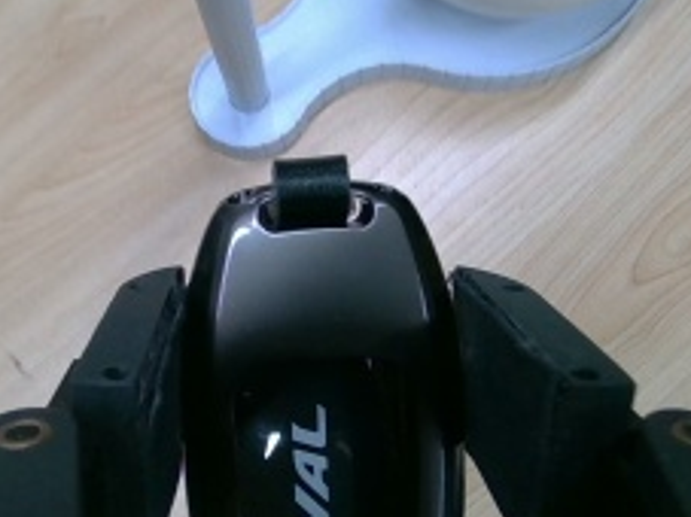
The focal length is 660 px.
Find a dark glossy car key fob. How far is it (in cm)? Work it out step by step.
Pixel: (318, 366)
Edges: (184, 402), (458, 402)
Span in the image = 458 − 184 = 274 px
True span ≈ 3.8 cm
Distance = focal length × true span / span in the image = 660 × 3.8 / 274 = 9.2 cm
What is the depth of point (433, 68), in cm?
31.4
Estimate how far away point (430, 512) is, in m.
0.09
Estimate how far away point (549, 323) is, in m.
0.08
